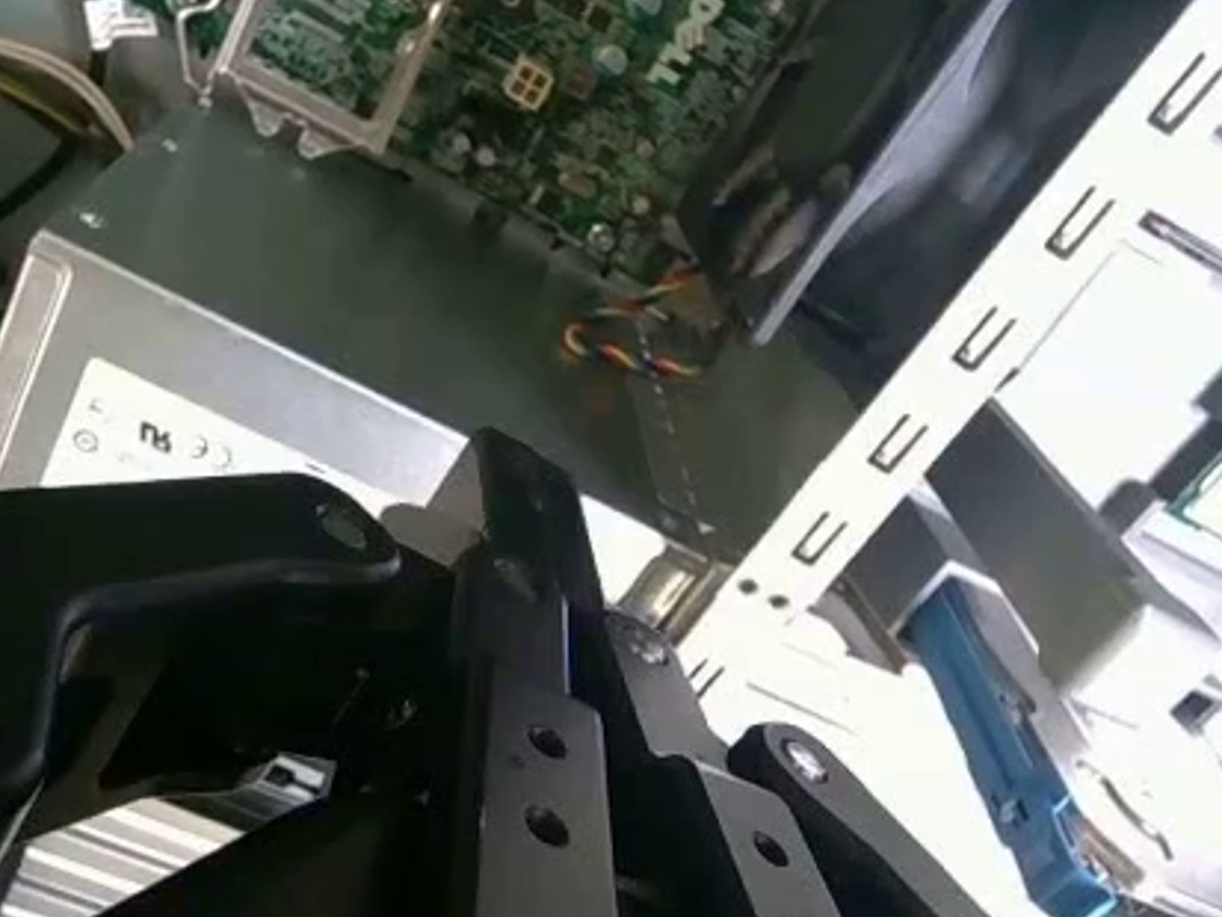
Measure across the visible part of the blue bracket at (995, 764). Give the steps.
Physical size ≈ 2.1 cm
Opposite edges: (971, 776), (1041, 744)
Size in the image = √((1041 - 971)² + (776 - 744)²) = 77 px
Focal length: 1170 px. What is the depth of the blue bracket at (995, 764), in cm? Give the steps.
Distance = focal length · physical size / size in the image = 1170 · 2.1 / 77 = 31.9 cm
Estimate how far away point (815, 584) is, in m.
0.217
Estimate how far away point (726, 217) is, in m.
0.253
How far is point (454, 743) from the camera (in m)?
0.090
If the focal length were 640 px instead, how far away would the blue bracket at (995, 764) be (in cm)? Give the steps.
Distance = focal length · physical size / size in the image = 640 · 2.1 / 77 = 17.5 cm
